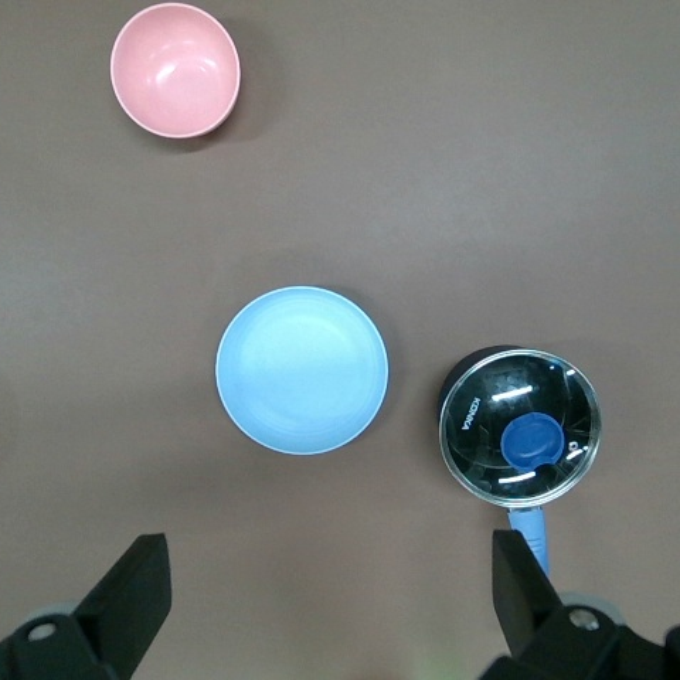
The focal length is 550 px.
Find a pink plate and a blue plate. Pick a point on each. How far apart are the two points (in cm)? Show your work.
Pink plate: pixel (176, 71), depth ≈ 61.2 cm
Blue plate: pixel (302, 364), depth ≈ 65.7 cm
Gap across the image ≈ 35.9 cm
Depth gap = 65.7 - 61.2 = 4.5 cm
Total distance = √(gap across the image² + depth gap²) = √(35.9² + 4.5²) = 36.2 cm
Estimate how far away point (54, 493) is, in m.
0.682
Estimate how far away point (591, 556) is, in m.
0.682
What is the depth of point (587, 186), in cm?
62.9
